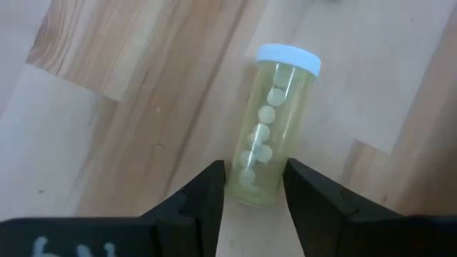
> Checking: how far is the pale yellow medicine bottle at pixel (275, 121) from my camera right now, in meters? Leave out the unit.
0.10
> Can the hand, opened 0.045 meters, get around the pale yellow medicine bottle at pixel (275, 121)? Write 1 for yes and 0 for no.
1
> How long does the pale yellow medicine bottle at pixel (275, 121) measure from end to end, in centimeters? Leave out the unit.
7
